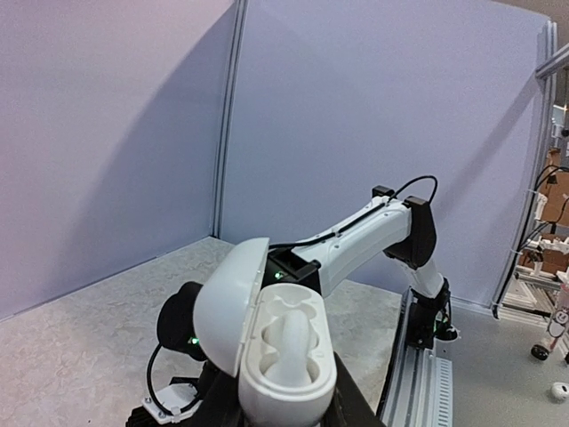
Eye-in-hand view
Is the gap between the camera and point 217,125 smaller than 70 centimetres?
A: No
B: Yes
Answer: A
Find the depth of point 142,412.
A: 22.8 centimetres
B: 16.2 centimetres
Answer: A
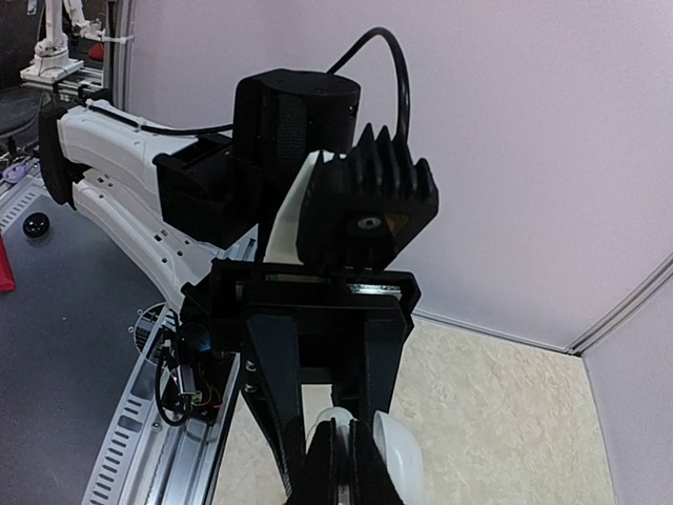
Is the gap between the camera and point 358,436 smaller than 14 centimetres?
A: Yes
B: No
Answer: A
Find the depth of point 99,277.
A: 20.5 centimetres
B: 209.4 centimetres
C: 44.5 centimetres
D: 96.5 centimetres
Answer: C
